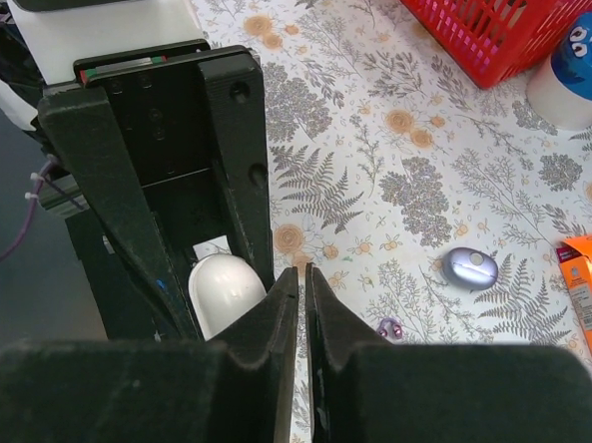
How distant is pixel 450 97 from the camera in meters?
0.576

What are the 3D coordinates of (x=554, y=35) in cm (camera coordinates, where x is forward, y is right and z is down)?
(50.3, 33.9, -24.4)

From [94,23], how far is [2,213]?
1.688 ft

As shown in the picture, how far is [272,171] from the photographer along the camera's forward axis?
541 millimetres

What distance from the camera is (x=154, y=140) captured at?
15.8 centimetres

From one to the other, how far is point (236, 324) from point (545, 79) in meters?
0.609

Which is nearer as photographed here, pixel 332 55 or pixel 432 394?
pixel 432 394

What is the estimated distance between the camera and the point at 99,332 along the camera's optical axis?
1.548ft

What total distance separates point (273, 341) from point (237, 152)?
0.092 meters

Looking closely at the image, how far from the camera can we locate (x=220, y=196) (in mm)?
179

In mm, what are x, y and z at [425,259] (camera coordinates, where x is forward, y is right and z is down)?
(491, 164, 49)

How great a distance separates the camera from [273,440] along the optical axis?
0.211 feet

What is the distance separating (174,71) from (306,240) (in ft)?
1.231

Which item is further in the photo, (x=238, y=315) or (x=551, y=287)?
(x=551, y=287)

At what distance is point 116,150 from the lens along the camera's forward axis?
13.5 cm

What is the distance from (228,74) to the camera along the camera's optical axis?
13.9 centimetres

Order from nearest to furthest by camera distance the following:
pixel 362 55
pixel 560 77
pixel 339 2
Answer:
1. pixel 560 77
2. pixel 362 55
3. pixel 339 2

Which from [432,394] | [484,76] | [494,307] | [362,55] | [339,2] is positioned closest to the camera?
[432,394]

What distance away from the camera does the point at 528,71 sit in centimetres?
58.7

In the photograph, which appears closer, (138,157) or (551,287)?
(138,157)

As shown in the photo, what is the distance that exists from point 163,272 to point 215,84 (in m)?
0.072

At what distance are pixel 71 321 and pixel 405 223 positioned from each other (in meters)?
0.434

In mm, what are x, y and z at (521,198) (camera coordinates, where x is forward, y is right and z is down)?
(518, 304, -32)
